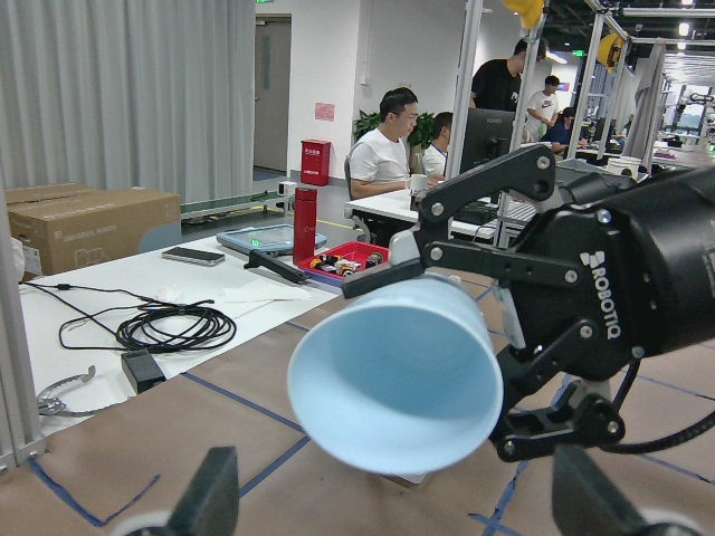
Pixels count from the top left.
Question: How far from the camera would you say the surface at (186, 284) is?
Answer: 129.8 cm

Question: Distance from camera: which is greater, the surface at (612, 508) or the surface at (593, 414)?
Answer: the surface at (593, 414)

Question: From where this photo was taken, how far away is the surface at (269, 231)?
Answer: 165.6 cm

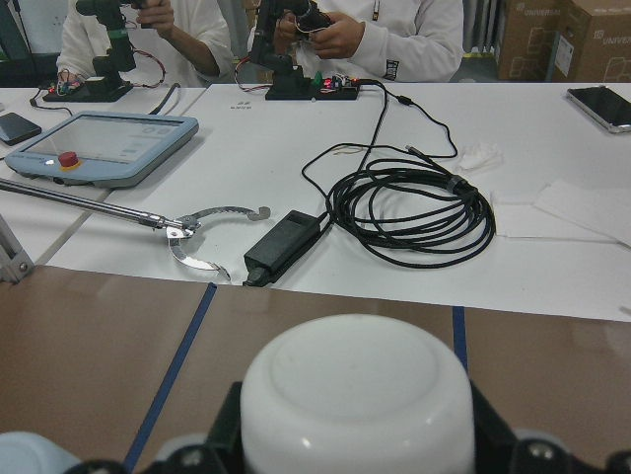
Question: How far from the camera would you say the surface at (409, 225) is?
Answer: 61.9 cm

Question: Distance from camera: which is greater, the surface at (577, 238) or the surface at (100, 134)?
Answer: the surface at (100, 134)

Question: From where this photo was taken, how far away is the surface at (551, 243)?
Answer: 57.7 cm

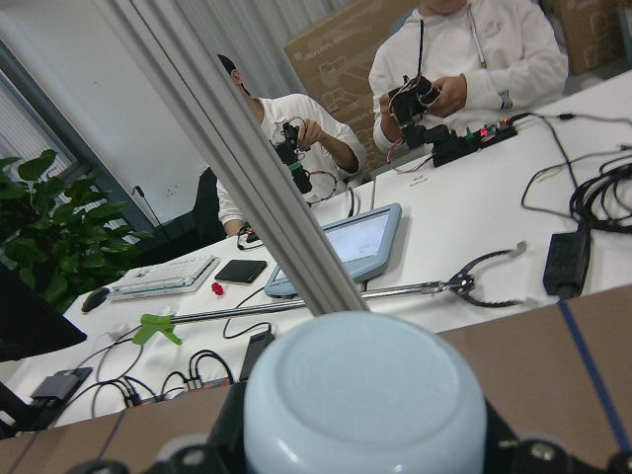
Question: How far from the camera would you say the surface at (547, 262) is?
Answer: 68.3 cm

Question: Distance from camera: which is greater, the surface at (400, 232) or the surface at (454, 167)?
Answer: the surface at (454, 167)

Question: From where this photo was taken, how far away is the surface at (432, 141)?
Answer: 120.4 cm

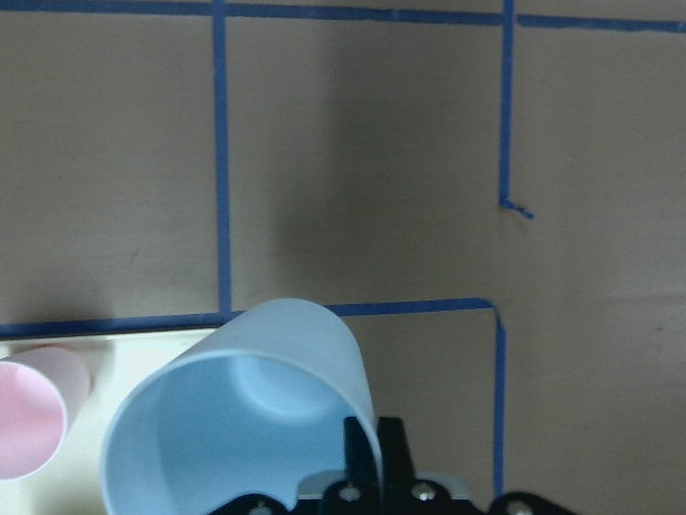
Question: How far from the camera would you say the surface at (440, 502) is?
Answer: 11.0 cm

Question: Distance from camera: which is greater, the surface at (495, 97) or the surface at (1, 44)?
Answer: the surface at (495, 97)

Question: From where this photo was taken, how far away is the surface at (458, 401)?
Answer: 46.0 cm

